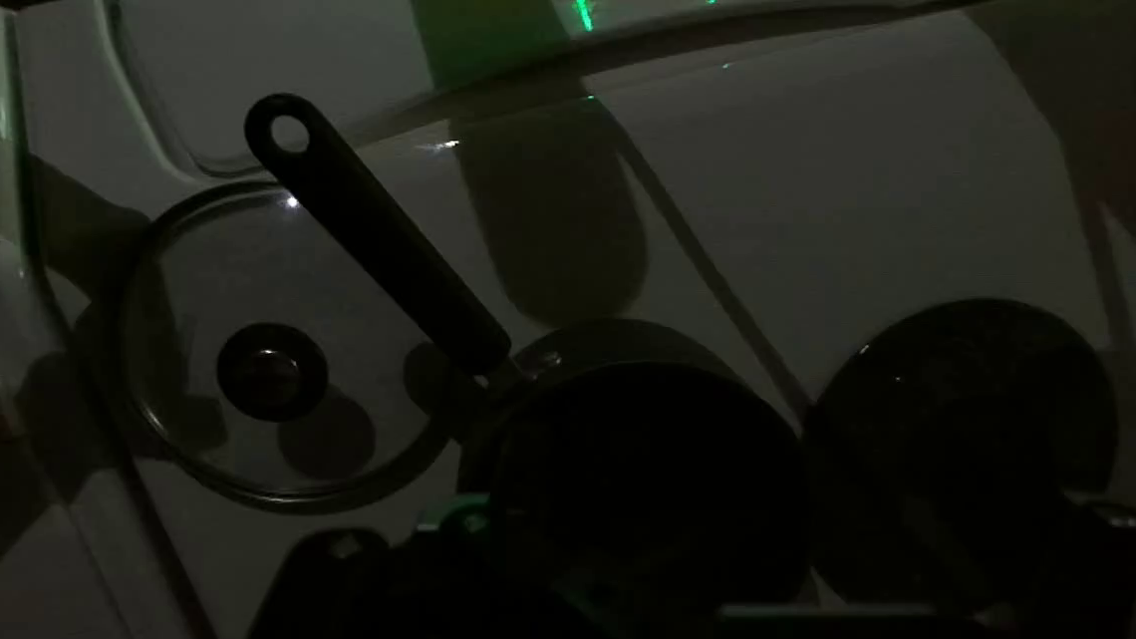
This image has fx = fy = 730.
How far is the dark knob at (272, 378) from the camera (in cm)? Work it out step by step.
Real size ≈ 5.2 cm
Endpoints: (272, 323), (272, 422)
Size in pixels = 422 - 323 = 99 px
Depth = focal length · real size / size in pixels = 730 · 5.2 / 99 = 38.3 cm
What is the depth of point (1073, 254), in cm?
47.8
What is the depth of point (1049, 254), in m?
0.48
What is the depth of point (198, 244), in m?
0.41
